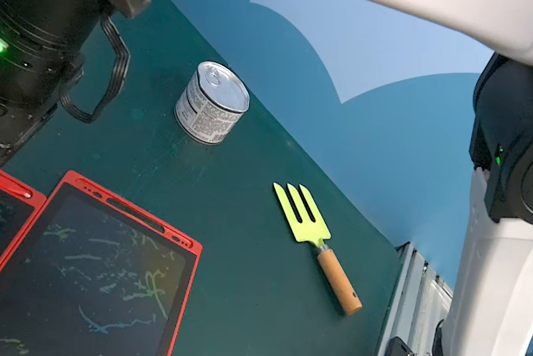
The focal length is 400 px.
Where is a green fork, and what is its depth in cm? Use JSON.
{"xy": [309, 229], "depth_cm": 52.5}
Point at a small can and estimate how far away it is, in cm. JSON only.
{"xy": [214, 99], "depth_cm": 45.1}
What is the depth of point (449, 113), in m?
0.571
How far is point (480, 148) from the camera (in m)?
0.228
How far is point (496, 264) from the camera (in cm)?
24.3
